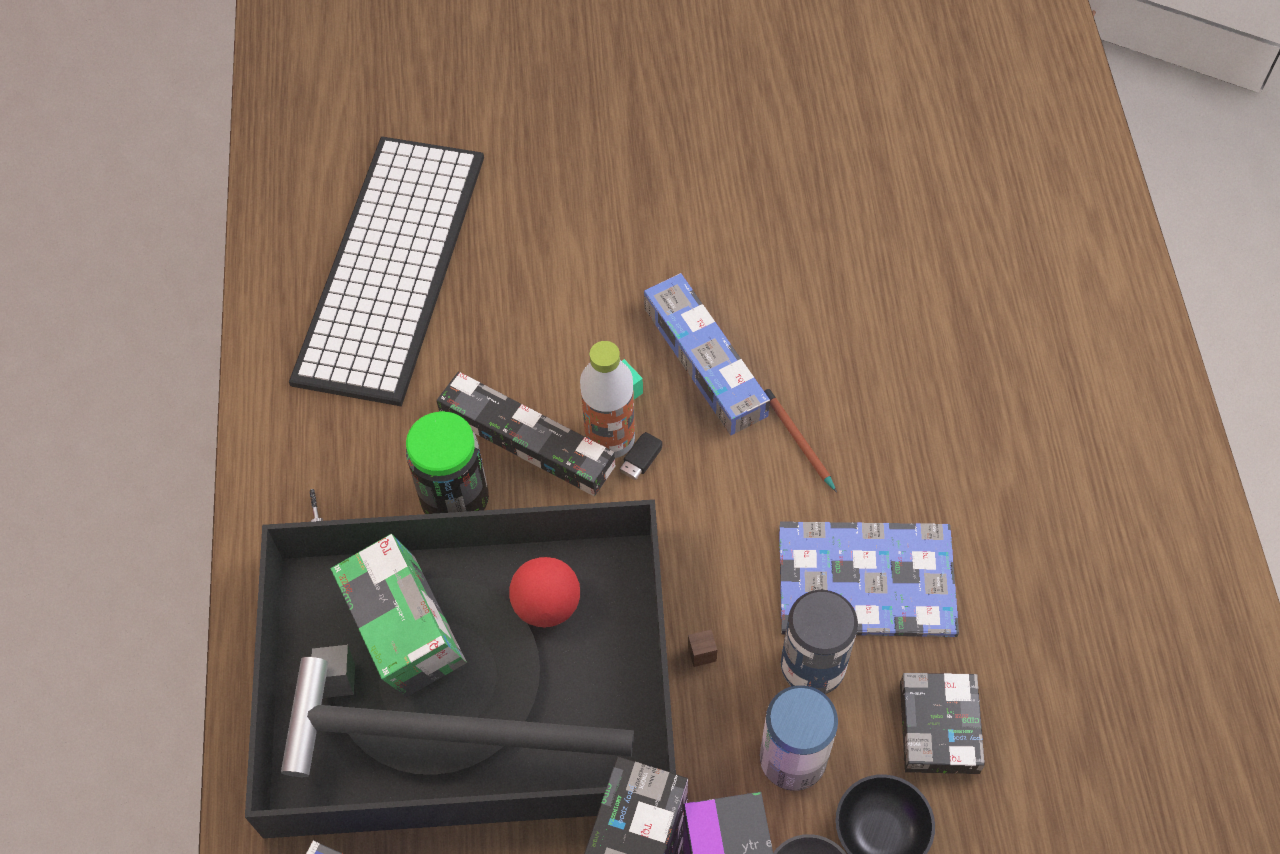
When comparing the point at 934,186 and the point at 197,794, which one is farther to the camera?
the point at 197,794

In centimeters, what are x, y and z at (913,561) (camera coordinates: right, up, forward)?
(28.5, -14.0, 163.2)

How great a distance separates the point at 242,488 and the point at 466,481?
0.905 feet

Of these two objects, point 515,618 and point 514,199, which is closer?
point 515,618

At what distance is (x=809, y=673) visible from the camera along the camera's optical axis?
4.983 ft

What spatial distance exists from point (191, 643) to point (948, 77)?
57.93 inches

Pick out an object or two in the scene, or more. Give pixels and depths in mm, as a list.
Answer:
- can (818, 640): 1473 mm

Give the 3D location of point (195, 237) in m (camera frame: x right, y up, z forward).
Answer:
(-0.829, 0.353, 2.923)

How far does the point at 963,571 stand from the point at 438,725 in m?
0.566

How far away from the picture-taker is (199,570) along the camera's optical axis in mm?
2590

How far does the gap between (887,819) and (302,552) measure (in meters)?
0.655

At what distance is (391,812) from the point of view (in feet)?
4.802

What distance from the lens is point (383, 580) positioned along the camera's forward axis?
1533mm

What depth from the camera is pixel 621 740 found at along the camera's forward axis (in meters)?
1.474

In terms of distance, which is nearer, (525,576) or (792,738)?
(792,738)

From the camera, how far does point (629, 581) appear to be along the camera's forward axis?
1.635 m

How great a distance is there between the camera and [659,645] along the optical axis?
5.152 feet

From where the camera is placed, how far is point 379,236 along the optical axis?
6.037 feet
